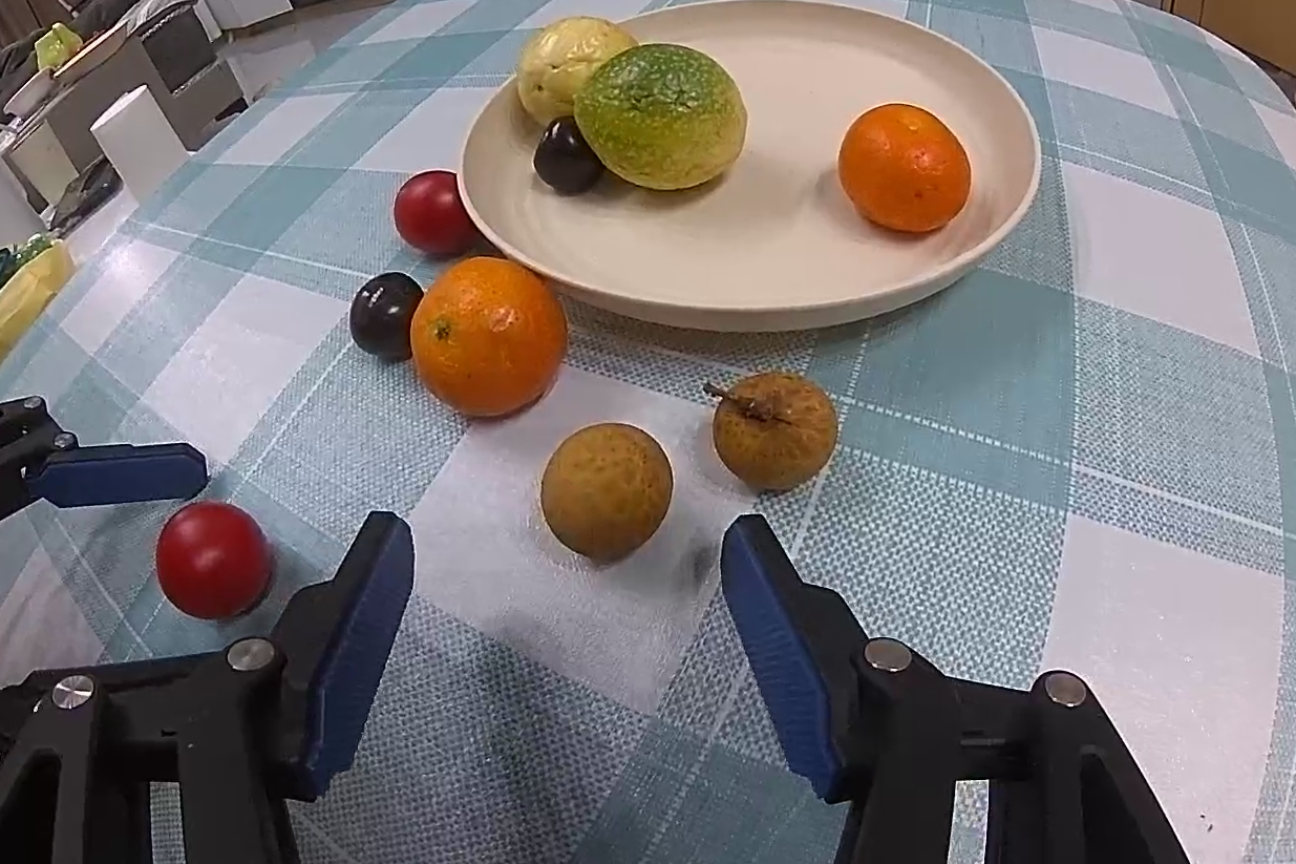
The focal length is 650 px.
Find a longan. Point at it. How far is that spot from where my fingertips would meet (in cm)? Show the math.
Where the fingertips would meet: pixel (570, 552), depth ≈ 12.9 cm
Longan: pixel (604, 489), depth ≈ 12.3 cm
Ahead = object depth - fingertip depth = 12.3 - 12.9 = -0.6 cm
Right of the fingertips ≈ 0.6 cm
Down from the fingertips ≈ -1.4 cm
Straight-line distance = √(ahead² + right² + down²) = √((-0.6)² + 0.6² + (-1.4)²) = 1.6 cm
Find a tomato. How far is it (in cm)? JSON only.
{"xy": [215, 557], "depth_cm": 13.5}
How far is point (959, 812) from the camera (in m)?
0.084
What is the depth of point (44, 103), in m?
0.841
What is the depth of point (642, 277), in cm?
18.5
